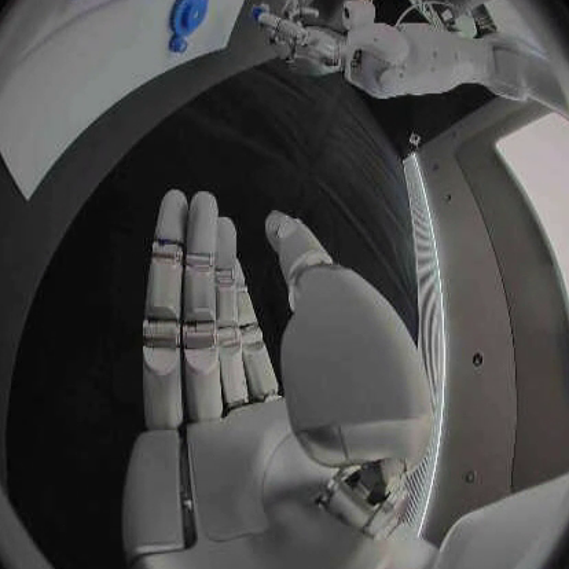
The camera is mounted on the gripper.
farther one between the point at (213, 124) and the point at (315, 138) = point at (315, 138)
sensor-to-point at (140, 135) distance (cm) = 21.4
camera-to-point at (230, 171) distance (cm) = 58.7
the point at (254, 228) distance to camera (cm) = 58.8
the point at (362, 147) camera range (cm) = 129.8
